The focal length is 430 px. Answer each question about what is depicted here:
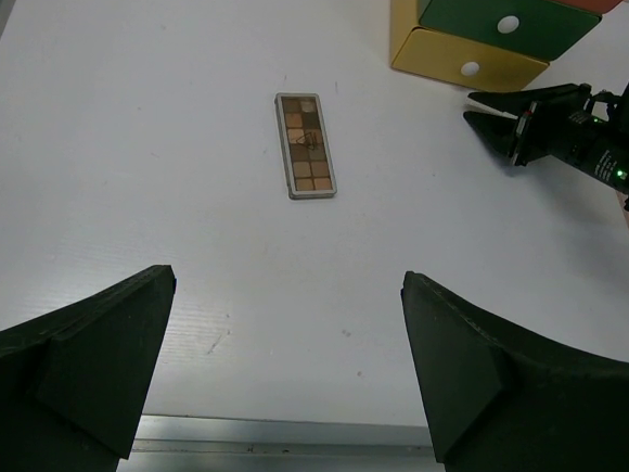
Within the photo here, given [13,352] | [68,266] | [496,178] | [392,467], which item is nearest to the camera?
[13,352]

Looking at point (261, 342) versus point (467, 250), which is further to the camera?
point (467, 250)

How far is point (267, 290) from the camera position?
0.420 metres

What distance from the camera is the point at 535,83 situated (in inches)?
24.44

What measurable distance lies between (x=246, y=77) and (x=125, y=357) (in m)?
0.441

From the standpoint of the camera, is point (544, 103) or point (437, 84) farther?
point (437, 84)

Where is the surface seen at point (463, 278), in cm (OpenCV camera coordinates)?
(16.7, 4.7, 48.2)

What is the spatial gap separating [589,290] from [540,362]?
1.782 ft

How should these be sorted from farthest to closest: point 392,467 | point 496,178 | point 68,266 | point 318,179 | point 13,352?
point 496,178 → point 318,179 → point 392,467 → point 68,266 → point 13,352

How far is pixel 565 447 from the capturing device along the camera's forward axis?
6.2cm

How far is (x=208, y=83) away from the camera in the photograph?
0.478 meters

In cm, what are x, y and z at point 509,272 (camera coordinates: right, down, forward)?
(22.6, 4.3, 50.0)

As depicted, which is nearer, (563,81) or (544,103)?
(544,103)

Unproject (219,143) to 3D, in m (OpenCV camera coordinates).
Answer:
(-0.103, -0.100, 0.457)

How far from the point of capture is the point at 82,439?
90 mm

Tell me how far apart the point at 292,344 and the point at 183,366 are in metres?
0.101

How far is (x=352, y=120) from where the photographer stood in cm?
51.2

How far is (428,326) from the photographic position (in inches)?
4.68

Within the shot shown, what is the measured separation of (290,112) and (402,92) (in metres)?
0.160

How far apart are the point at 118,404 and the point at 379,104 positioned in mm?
488

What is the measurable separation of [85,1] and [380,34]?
36.4cm

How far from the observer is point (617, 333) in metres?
0.513

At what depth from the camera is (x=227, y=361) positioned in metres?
0.390
